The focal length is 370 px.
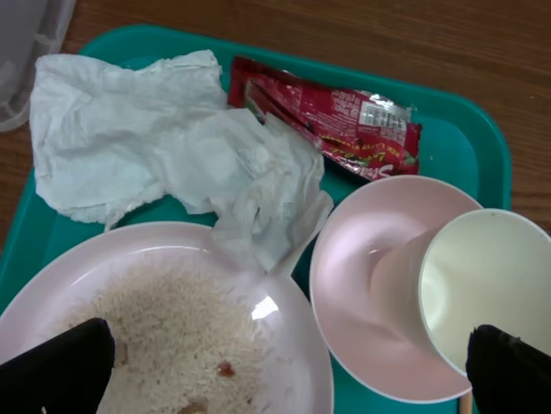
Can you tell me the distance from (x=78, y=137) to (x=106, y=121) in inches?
0.73

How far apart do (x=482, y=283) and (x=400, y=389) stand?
0.070 meters

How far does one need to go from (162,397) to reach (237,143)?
5.91 inches

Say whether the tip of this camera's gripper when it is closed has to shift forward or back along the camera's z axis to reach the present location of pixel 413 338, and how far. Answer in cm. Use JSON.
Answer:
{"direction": "forward", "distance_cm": 7.2}

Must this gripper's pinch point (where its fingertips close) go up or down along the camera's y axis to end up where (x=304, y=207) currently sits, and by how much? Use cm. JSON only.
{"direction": "up", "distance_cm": 3.4}

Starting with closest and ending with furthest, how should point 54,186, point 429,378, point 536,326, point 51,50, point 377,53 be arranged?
point 536,326
point 429,378
point 54,186
point 51,50
point 377,53

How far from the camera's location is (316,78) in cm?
25.8

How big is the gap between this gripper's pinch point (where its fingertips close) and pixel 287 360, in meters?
0.133

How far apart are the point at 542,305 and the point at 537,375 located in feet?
0.405

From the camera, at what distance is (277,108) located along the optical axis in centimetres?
23.3

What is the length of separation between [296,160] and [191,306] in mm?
107

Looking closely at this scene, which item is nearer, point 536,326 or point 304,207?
point 536,326

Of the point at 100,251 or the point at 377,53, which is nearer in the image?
the point at 100,251

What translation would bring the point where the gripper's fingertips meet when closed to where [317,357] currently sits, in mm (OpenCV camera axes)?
(20, 50, 113)

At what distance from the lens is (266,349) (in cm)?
21.7

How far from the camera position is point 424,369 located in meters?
0.202

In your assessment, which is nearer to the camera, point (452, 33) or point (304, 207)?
point (304, 207)

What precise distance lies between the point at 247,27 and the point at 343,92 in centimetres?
9.2

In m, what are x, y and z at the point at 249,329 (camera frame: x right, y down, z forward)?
(-0.015, 0.072, 0.219)

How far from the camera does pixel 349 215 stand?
0.709 feet

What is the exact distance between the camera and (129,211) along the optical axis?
0.730 feet

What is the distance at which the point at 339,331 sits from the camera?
0.207 metres

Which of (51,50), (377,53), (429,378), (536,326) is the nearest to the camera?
(536,326)

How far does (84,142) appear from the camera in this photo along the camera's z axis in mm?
210

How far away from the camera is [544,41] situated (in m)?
0.298

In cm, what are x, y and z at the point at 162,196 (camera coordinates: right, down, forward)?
(-6.8, -0.7, 22.8)

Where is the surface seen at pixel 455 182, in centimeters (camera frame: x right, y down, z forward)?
(12.8, -1.8, 26.0)
